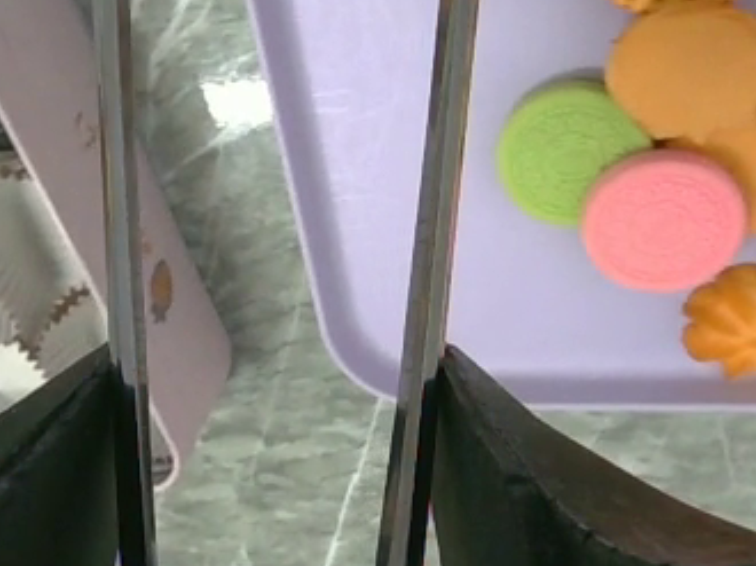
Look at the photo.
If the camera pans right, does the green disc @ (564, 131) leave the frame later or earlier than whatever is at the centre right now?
later

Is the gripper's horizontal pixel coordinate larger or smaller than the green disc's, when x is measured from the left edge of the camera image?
smaller

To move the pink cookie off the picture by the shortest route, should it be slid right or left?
right

